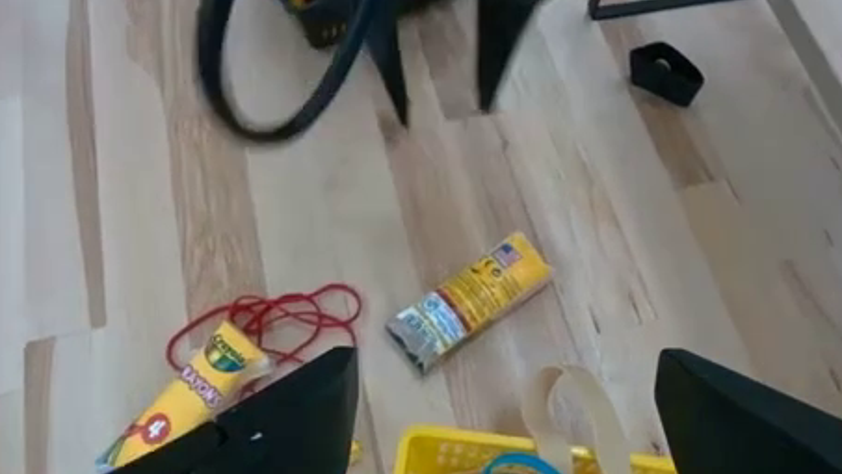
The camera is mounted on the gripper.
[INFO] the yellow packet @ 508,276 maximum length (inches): 4
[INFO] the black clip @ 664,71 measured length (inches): 2
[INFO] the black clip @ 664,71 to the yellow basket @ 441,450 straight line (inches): 11
